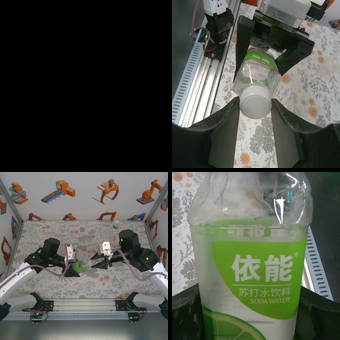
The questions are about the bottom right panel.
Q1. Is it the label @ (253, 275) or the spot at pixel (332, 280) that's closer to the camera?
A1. label @ (253, 275)

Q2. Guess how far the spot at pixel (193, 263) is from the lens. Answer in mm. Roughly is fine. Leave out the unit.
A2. 399

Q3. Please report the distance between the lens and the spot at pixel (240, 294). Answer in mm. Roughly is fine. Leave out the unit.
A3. 68

